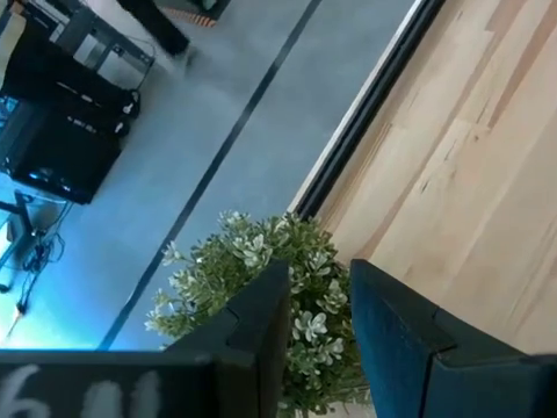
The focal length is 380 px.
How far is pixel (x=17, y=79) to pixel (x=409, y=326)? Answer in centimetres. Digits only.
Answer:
276.4
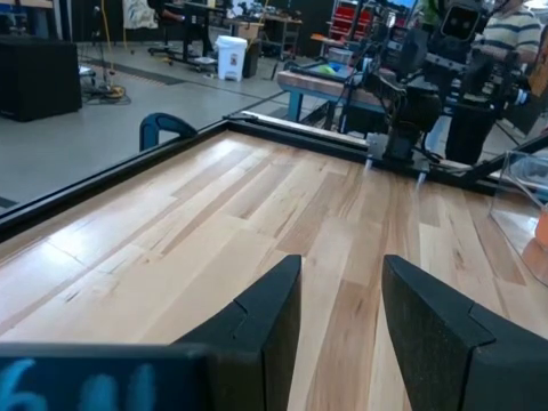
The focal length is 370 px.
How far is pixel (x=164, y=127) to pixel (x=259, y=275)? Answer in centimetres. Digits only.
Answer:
40.3
